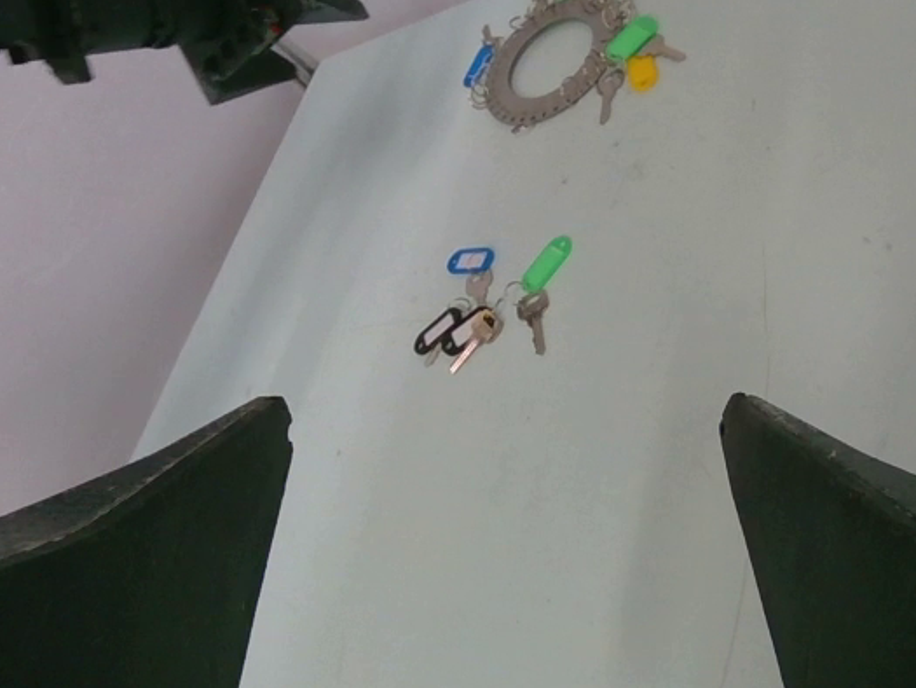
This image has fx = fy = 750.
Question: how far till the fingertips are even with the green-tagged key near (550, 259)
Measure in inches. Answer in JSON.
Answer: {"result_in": 11.8}

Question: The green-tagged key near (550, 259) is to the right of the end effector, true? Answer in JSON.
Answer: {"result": true}

